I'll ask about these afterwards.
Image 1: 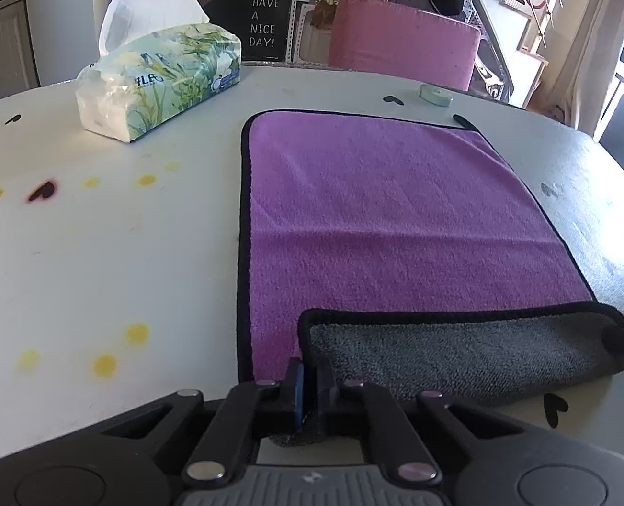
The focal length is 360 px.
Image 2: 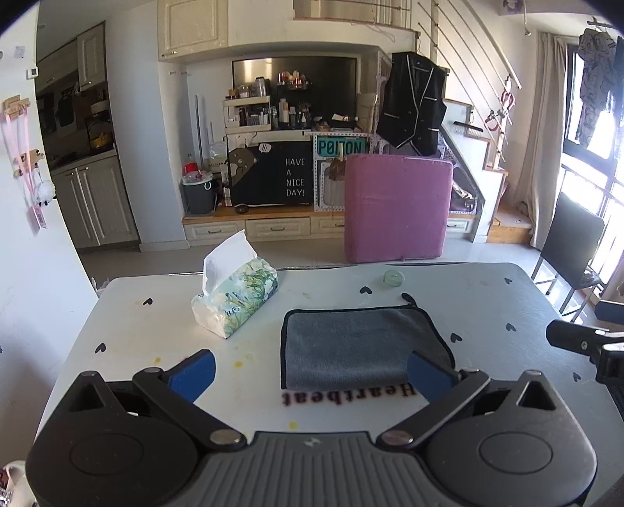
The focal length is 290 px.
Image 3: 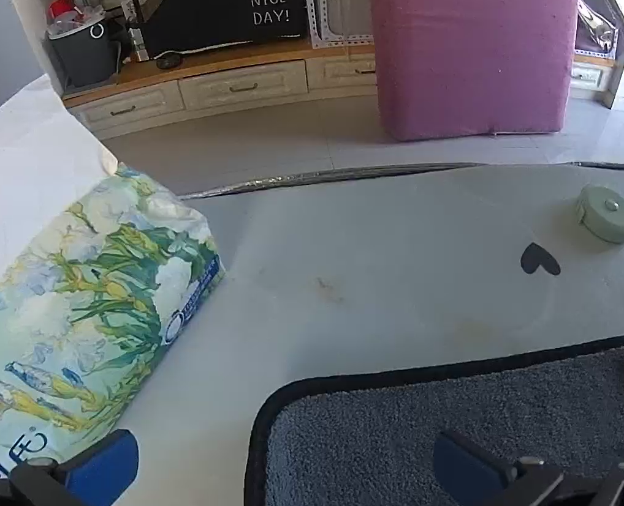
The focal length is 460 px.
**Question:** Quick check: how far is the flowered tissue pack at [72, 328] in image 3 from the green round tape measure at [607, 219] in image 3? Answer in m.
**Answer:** 0.32

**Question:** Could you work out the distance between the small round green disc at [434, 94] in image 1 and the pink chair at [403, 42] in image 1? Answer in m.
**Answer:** 1.29

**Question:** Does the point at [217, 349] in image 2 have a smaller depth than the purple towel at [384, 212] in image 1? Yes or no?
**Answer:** no

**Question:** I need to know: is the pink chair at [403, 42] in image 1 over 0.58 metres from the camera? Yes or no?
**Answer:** yes

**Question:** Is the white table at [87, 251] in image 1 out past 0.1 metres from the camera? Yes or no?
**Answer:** yes

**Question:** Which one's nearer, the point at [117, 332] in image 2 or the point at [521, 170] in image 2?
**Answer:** point at [117, 332] in image 2

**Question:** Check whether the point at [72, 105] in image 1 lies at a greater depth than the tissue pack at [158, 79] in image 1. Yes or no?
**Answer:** yes

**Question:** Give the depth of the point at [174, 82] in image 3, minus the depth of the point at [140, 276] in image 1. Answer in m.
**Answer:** 1.40

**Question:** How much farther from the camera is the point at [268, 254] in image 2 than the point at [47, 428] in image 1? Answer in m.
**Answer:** 1.94

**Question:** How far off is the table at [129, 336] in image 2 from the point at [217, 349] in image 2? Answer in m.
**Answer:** 0.21

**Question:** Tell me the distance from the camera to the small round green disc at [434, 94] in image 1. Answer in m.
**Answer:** 0.44

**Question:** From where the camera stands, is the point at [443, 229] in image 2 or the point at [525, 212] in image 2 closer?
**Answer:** point at [443, 229] in image 2

